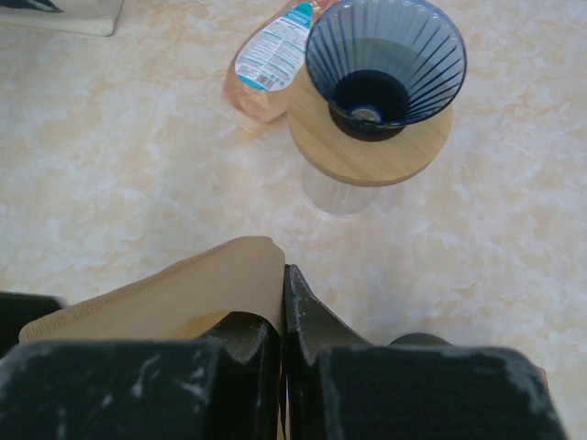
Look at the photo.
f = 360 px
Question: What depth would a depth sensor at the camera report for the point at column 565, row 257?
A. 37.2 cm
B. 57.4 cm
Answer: A. 37.2 cm

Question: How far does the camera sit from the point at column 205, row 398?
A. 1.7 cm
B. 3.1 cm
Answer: B. 3.1 cm

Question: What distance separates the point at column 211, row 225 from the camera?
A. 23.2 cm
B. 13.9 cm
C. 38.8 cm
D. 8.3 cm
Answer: C. 38.8 cm

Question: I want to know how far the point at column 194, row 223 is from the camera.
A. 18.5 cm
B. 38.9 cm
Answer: B. 38.9 cm

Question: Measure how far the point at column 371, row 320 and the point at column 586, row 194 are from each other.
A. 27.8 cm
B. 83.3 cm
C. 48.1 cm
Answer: A. 27.8 cm

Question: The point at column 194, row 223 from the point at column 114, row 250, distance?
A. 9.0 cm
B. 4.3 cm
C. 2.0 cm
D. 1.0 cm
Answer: A. 9.0 cm

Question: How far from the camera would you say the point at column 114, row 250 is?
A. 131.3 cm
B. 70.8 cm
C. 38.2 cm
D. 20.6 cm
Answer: C. 38.2 cm

